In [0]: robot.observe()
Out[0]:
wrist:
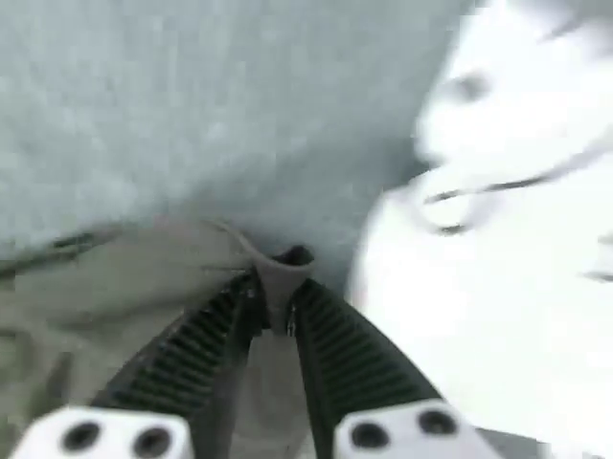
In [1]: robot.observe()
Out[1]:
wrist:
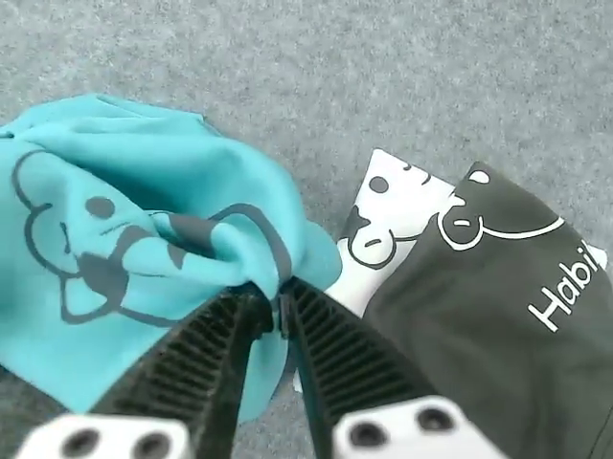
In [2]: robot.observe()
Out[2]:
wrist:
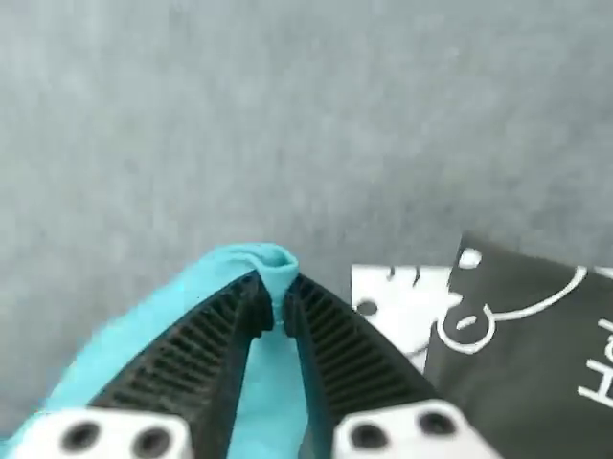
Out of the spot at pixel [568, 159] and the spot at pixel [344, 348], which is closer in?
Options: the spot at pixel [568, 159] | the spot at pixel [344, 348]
the spot at pixel [344, 348]
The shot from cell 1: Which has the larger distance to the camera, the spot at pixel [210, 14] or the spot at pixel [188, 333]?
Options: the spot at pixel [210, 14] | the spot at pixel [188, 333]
the spot at pixel [210, 14]
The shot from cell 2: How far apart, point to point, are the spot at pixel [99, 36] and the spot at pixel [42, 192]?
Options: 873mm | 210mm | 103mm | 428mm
103mm
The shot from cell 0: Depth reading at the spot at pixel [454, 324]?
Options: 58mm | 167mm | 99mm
167mm
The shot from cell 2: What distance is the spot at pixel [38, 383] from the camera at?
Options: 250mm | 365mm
250mm
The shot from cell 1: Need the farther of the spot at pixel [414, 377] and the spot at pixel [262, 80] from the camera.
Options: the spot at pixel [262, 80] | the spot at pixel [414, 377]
the spot at pixel [262, 80]
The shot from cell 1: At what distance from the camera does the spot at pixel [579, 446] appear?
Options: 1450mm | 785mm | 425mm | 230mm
230mm
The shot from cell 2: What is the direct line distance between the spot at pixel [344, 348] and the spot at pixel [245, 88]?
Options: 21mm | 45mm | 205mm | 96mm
205mm
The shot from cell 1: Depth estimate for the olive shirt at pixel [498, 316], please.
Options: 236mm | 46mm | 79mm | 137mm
236mm
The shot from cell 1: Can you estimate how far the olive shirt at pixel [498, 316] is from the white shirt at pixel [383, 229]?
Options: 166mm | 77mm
77mm
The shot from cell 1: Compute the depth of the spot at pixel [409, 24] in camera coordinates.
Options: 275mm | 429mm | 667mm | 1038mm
275mm
